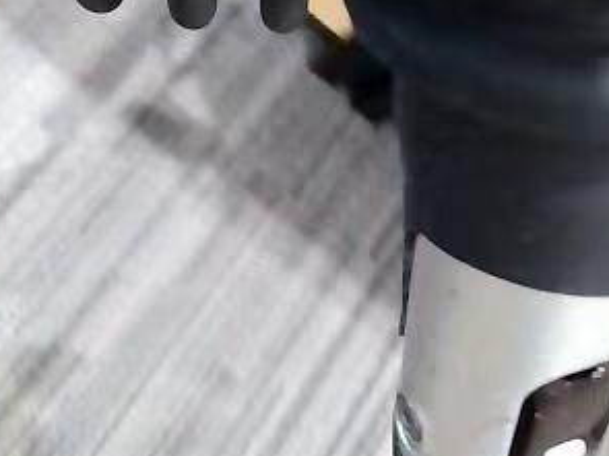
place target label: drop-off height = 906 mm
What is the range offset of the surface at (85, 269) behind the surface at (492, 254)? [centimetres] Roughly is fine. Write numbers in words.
fifty centimetres

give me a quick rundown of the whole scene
A black and silver cylindrical object fills the right side, with a dark cutout near its lower corner. Behind it is a blurry, grey, streaked floor that looks like wood planks, with a shadow running across it. A few dark rounded shapes and a bit of tan show along the top edge.

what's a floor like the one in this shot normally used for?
It's for walking on and standing furniture or equipment on.

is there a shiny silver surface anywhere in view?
Yes, there is.

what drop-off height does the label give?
906 mm

